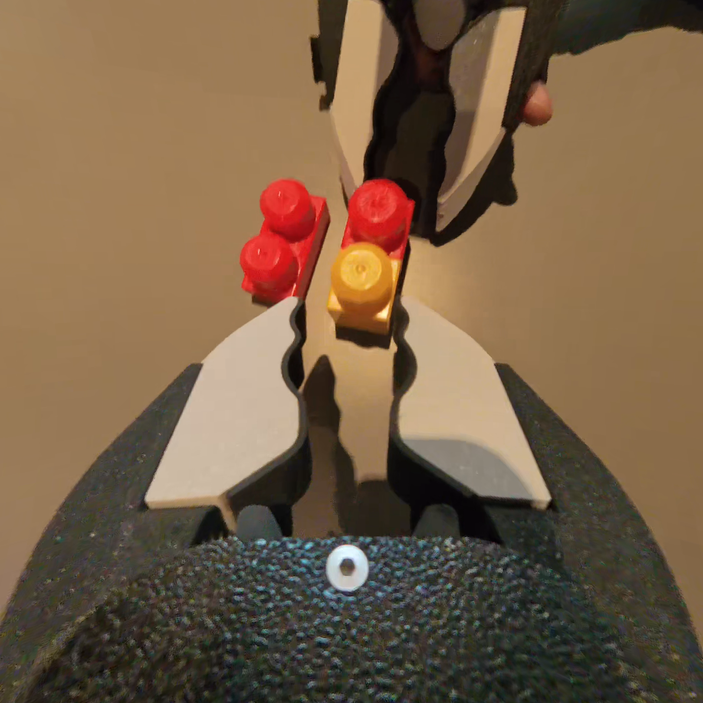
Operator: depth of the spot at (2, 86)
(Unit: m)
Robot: Depth: 0.245 m.
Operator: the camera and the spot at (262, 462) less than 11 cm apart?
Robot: Yep
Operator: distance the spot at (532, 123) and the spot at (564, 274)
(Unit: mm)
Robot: Straight line: 81 mm.
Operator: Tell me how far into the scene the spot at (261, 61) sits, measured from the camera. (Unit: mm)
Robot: Looks like 231 mm.
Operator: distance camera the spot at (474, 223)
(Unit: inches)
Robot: Close to 8.1 in.
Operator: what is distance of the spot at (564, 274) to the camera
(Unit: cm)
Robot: The spot at (564, 274) sits about 19.6 cm away.
